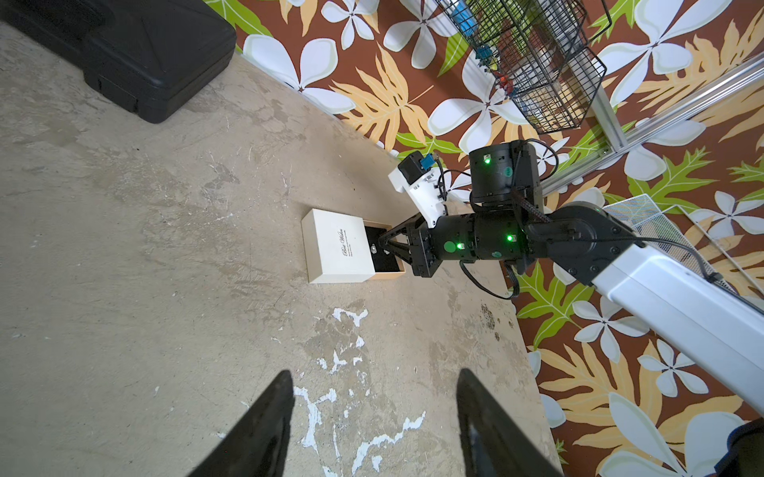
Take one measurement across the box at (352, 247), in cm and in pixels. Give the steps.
True size ≈ 9.6 cm
Opposite edges: (349, 215), (356, 282)
Apparent size = √((356 - 349)² + (282 - 215)²) = 67 px
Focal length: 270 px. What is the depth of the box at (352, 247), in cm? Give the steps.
Distance = focal length · true size / apparent size = 270 · 9.6 / 67 = 38.7 cm
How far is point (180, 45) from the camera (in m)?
0.307
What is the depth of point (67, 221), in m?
0.231
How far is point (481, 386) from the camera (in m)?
0.083
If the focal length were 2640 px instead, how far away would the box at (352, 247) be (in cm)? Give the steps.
Distance = focal length · true size / apparent size = 2640 · 9.6 / 67 = 378.3 cm
